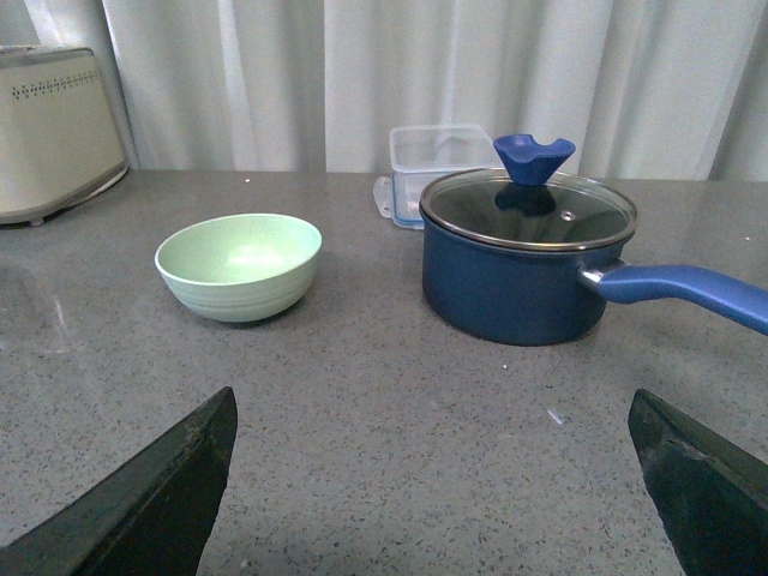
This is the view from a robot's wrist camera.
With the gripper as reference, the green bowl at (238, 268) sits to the left.
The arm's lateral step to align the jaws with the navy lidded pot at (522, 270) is 9 centimetres right.
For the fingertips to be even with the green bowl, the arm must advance 32 centimetres.
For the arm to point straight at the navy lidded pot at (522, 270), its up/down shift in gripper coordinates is 8 centimetres down.
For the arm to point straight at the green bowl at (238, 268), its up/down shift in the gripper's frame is 13 centimetres down.
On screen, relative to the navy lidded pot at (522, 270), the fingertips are lower.
